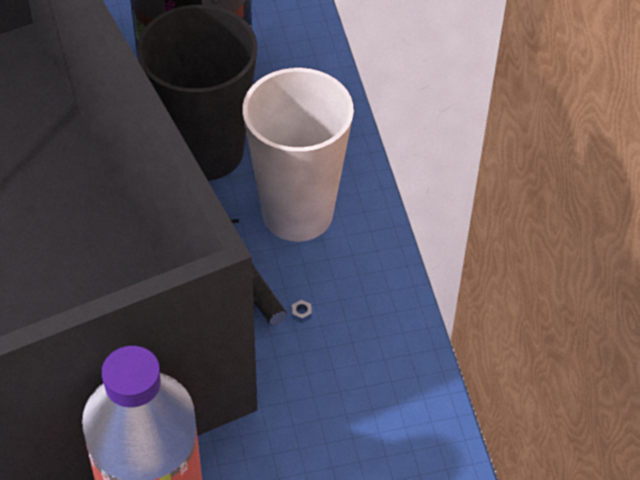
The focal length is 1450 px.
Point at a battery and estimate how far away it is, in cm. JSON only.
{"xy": [266, 300], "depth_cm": 96.9}
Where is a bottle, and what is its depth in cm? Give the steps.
Location: (140, 422)
Edges: (84, 413), (193, 413)
Apparent span = 193 - 84 = 109 px
Physical span ≈ 5.9 cm
Distance = focal length * physical span / apparent span = 1450 * 5.9 / 109 = 78.5 cm
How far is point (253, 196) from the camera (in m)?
1.039
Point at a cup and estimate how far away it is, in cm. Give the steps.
Location: (302, 171)
Edges: (251, 154), (344, 154)
Apparent span = 344 - 251 = 93 px
Physical span ≈ 6.1 cm
Distance = focal length * physical span / apparent span = 1450 * 6.1 / 93 = 95.1 cm
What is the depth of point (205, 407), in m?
0.900
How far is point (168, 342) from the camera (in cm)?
82.4
